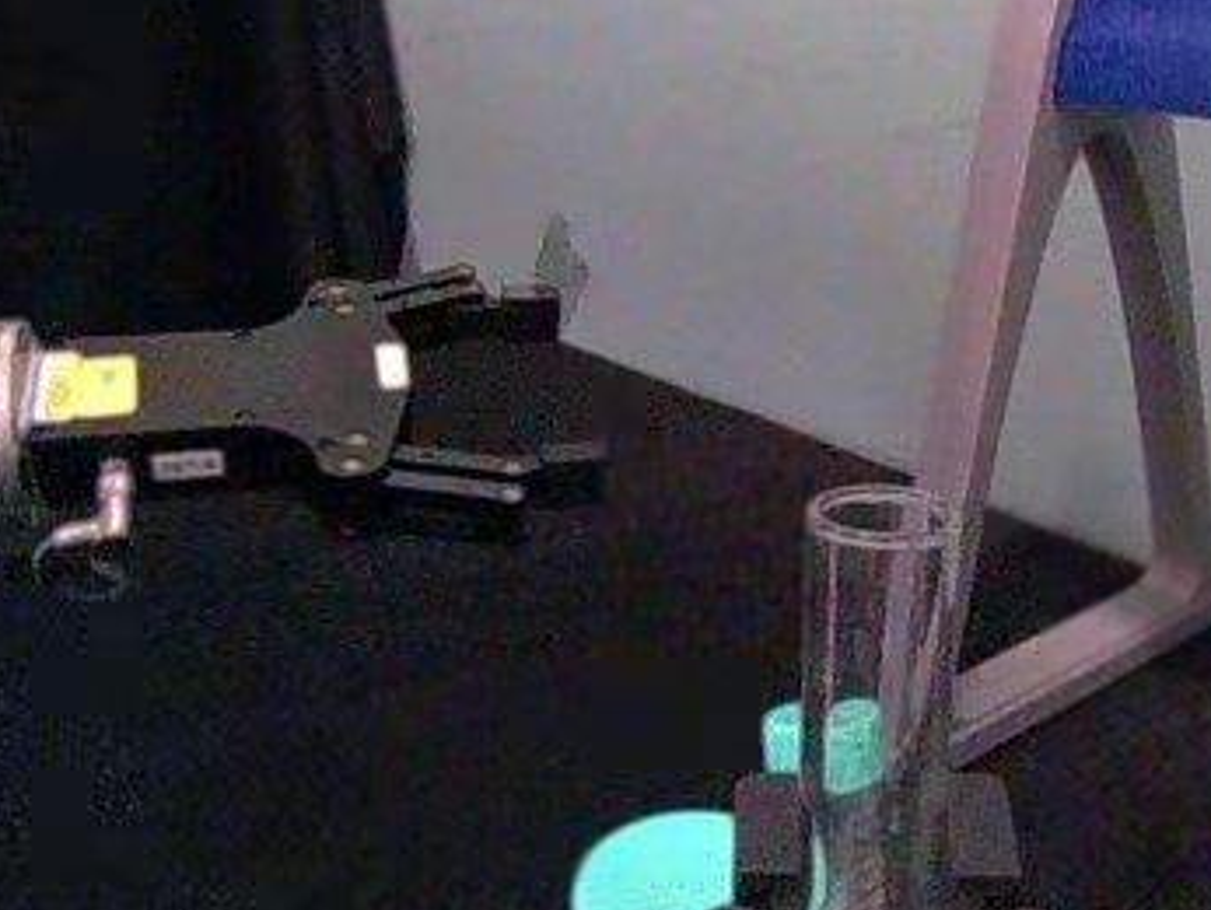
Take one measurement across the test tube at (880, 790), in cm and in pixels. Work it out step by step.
Physical span ≈ 1.5 cm
Edge pixels: (804, 788), (947, 793)
Span in the image = √((947 − 804)² + (793 − 788)²) = 143 px
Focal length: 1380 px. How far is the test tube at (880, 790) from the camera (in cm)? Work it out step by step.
Depth = focal length × physical span / span in the image = 1380 × 1.5 / 143 = 14.5 cm
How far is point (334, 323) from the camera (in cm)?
40.9
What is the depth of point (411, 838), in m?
0.405
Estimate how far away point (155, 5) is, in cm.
93.5
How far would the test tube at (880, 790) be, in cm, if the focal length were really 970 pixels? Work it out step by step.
Depth = focal length × physical span / span in the image = 970 × 1.5 / 143 = 10.2 cm
